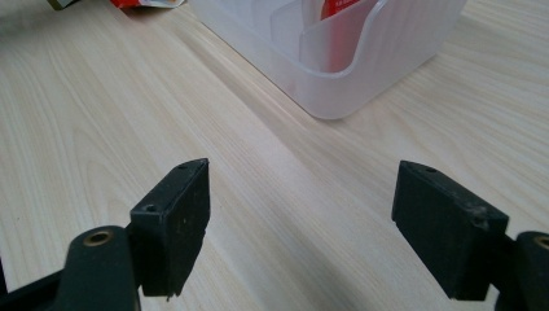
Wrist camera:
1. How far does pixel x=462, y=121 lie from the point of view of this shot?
7.6 in.
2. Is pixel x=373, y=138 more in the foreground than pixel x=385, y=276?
No.
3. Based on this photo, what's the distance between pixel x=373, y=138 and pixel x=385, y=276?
3.5 in.
